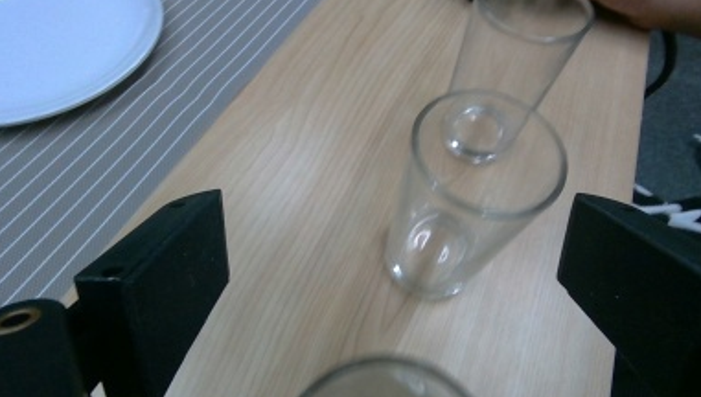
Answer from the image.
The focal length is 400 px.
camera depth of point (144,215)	257 millimetres
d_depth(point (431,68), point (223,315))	111 millimetres
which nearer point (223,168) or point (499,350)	Point (499,350)
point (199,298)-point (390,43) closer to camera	Point (199,298)
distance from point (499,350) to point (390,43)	263 millimetres
